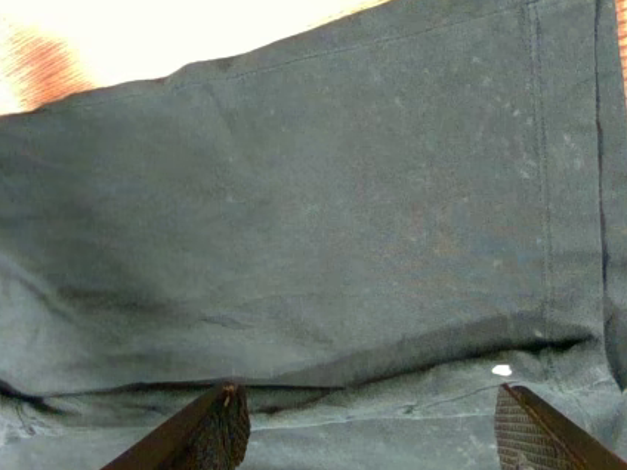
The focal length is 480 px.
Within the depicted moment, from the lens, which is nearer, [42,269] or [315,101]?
[315,101]

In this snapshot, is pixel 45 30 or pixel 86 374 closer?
pixel 45 30

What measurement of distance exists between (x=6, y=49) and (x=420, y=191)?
255 millimetres

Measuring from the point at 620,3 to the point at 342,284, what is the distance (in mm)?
168

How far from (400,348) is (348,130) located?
110mm

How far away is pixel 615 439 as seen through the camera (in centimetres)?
20.1

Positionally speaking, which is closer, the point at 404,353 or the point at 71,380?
the point at 404,353

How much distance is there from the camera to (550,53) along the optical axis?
17.7 centimetres

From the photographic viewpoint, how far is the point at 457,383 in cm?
22.8

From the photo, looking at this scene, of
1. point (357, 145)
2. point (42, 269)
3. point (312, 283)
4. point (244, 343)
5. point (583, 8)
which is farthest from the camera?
point (42, 269)

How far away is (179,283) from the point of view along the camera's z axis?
0.944ft

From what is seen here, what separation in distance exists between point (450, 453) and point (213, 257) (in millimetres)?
163

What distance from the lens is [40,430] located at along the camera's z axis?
0.382 meters

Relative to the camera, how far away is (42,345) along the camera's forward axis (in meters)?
0.355

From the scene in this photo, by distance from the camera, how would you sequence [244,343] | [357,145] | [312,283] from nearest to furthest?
1. [357,145]
2. [312,283]
3. [244,343]

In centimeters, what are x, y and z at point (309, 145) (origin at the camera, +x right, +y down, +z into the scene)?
(-0.1, -4.3, 23.1)

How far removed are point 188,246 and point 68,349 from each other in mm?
136

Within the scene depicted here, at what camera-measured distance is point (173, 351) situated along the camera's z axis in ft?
1.000

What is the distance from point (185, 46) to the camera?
246mm

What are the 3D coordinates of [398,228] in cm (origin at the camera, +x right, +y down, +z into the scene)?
(4.1, -0.3, 22.3)

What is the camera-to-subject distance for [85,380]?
347 mm

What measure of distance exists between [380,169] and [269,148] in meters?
0.058

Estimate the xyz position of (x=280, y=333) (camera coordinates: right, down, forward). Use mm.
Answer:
(-17, 54, 267)
